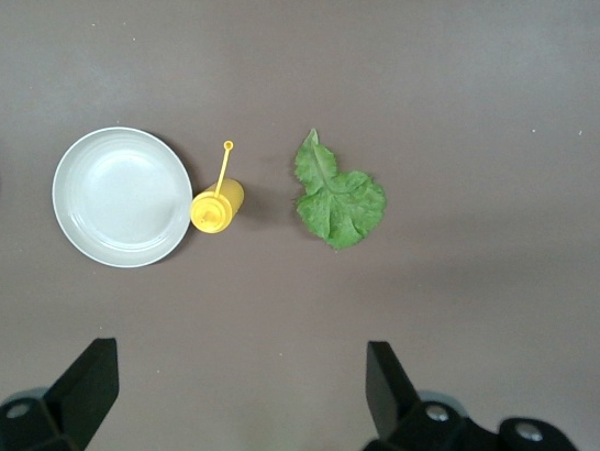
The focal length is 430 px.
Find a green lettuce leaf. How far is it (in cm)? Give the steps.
Pixel: (341, 208)
Opposite edges: (296, 166), (370, 230)
Span in the image = √((370 − 296)² + (230 − 166)²) = 98 px
True span ≈ 14.1 cm
Distance from the camera = focal length × true span ÷ span in the image = 430 × 14.1 ÷ 98 = 61.9 cm
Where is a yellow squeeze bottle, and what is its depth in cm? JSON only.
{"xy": [213, 208], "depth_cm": 45.9}
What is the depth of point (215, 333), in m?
0.646
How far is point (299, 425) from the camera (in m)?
0.668
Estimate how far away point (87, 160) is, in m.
0.598
